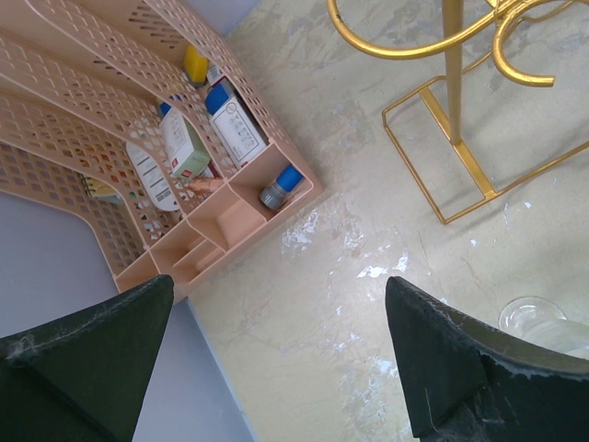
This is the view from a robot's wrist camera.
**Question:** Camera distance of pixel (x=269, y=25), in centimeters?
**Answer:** Its depth is about 54.9 cm.

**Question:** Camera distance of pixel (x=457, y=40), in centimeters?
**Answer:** Its depth is about 13.1 cm.

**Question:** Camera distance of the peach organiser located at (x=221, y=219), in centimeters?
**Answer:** Its depth is about 53.6 cm.

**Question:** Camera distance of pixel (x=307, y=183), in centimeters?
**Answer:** Its depth is about 51.3 cm.

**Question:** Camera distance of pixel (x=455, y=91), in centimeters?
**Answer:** Its depth is about 26.8 cm.

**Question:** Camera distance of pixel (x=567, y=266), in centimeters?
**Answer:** Its depth is about 38.9 cm.

